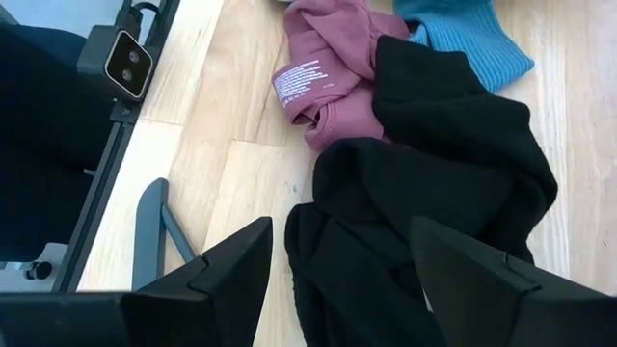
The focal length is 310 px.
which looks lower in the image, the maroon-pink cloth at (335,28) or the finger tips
the finger tips
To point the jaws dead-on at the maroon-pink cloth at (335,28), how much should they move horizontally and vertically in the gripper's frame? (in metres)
right 0.009 / up 0.078
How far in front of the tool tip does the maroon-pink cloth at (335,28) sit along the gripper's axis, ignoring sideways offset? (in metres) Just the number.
0.173
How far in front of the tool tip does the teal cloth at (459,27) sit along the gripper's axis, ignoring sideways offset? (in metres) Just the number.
0.201
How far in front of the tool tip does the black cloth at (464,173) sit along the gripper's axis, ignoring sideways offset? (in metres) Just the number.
0.094
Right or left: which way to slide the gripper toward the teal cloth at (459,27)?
right
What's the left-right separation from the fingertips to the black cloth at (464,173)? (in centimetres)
right 9.0
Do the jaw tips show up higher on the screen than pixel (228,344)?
yes
